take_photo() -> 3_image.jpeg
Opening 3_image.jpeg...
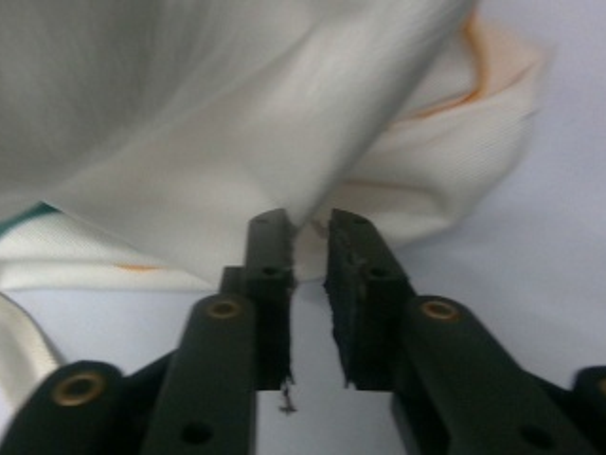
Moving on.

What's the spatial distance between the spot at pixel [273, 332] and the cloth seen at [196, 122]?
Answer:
Approximately 8.7 centimetres.
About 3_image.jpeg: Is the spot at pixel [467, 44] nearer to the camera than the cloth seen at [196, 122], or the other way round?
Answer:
It looks like the cloth seen at [196, 122] is nearer.
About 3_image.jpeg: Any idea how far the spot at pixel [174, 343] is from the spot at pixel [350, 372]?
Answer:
9.0 centimetres
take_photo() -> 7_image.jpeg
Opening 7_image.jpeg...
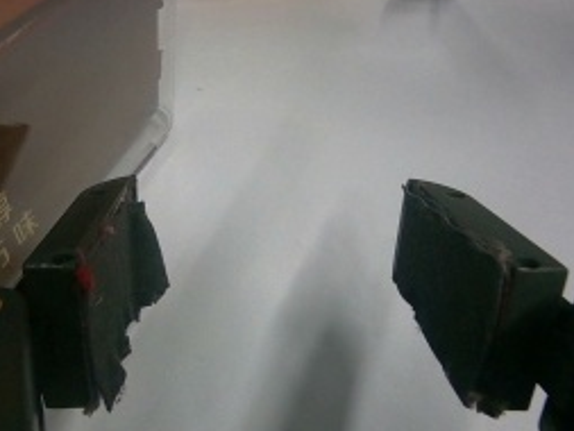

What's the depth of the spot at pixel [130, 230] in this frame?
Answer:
Maybe 8.5 centimetres.
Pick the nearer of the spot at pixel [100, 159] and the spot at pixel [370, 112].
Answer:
The spot at pixel [100, 159], by the look of it.
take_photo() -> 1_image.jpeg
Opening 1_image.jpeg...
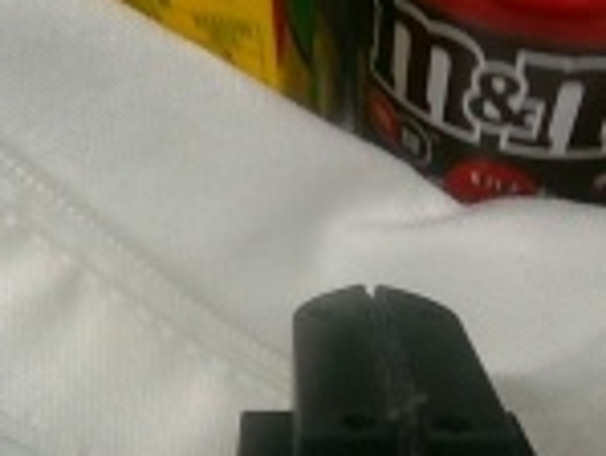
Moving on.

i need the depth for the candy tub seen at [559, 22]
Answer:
Looks like 12.0 centimetres.
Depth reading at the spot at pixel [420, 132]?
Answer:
Depth: 14.6 centimetres.
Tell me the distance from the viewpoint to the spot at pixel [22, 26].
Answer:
Looks like 11.8 centimetres.
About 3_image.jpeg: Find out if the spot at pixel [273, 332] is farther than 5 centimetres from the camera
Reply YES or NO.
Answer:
YES.
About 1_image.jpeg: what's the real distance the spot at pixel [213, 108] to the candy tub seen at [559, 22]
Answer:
Close to 4.8 centimetres.
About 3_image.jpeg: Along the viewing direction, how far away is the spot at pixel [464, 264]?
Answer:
About 15.2 centimetres from the camera.
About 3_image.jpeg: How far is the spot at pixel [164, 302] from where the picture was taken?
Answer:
Roughly 15.4 centimetres from the viewpoint.
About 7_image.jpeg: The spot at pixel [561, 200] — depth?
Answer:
Depth: 16.2 centimetres.
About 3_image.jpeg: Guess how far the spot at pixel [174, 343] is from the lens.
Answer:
I'd say 14.7 centimetres.
